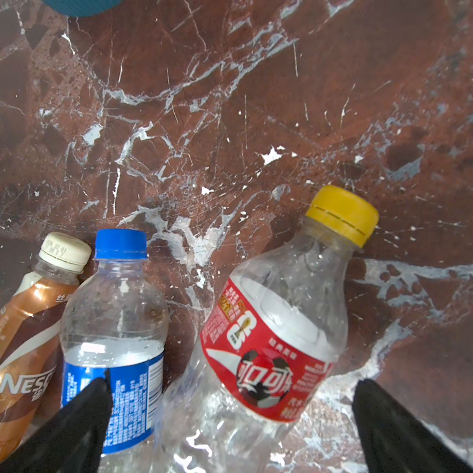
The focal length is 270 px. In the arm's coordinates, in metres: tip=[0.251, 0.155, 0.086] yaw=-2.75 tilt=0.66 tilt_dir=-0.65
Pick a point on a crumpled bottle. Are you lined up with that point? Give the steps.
Crumpled bottle: at (274, 340)
Going straight down, the gripper lands at: (241, 371)
Gap right in the image ≈ 0.014 m
Gap up in the image ≈ 0.013 m
Image right, in the arm's axes = (cos(yaw), sin(yaw)) = (cos(-2.75), sin(-2.75)) = (-0.924, -0.382)
Image up, in the arm's axes = (-sin(yaw), cos(yaw)) = (0.382, -0.924)
Move = gap right * image right + gap up * image up = 0.014 * (-0.924, -0.382) + 0.013 * (0.382, -0.924) = (-0.008, -0.017) m
Goal = tip + move = (0.251, 0.155) + (-0.008, -0.017) = (0.243, 0.138) m
Length of the move = sqrt((-0.008)^2 + (-0.017)^2) = 0.019 m
Lined up (within 0.02 m)? 0.019 < 0.02, so yes
